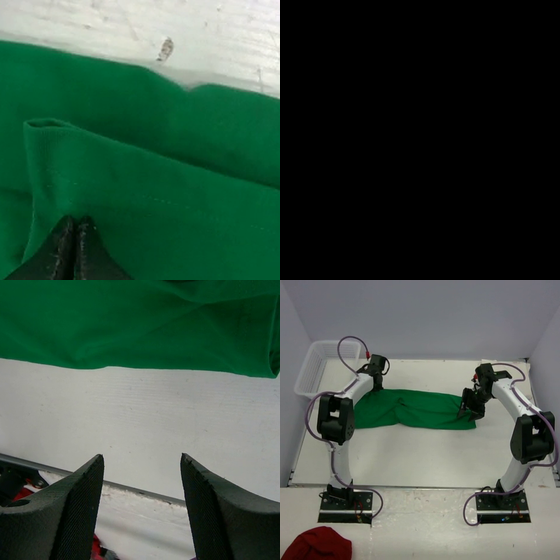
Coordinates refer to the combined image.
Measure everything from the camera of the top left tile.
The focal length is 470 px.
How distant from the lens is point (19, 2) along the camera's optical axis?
0.181 meters

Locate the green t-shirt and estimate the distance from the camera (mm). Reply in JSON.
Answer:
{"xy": [248, 206], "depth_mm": 174}

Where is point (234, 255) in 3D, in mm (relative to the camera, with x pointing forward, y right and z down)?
(178, 35, 43)

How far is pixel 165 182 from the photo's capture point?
0.174m

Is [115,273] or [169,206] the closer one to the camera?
[115,273]

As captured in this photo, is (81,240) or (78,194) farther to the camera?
(78,194)

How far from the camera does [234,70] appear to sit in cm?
17.5

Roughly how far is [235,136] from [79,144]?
5.7cm

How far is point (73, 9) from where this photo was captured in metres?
0.178

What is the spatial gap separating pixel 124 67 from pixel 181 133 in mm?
32

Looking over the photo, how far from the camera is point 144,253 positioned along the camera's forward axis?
18.0 cm

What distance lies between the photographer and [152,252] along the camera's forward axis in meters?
0.180

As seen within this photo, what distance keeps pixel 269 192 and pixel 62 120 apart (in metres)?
0.081

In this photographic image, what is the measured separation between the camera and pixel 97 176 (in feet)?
0.571

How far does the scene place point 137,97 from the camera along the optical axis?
17.8 centimetres

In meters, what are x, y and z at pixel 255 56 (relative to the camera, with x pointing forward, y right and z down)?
(0.173, 0.040, -0.029)

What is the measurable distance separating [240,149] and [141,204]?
0.041 metres

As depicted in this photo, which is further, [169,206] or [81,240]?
[169,206]
